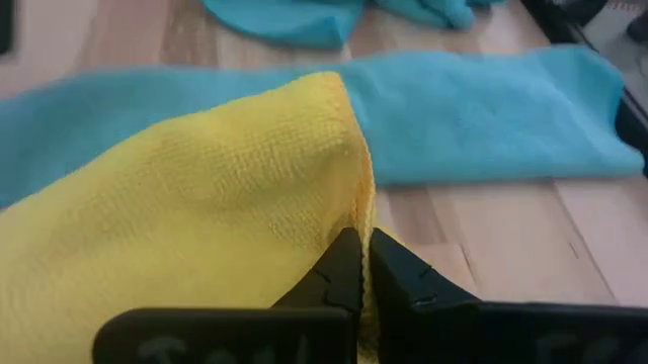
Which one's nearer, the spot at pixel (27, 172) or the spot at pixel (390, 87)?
The spot at pixel (27, 172).
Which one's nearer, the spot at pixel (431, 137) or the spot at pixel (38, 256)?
The spot at pixel (38, 256).
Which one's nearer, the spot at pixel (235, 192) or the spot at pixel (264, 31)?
The spot at pixel (235, 192).
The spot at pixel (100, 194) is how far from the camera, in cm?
10.0 cm.
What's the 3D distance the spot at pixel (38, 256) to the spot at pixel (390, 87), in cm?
18.0 cm.
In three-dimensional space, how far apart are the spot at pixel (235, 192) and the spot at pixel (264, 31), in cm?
16.3 cm.
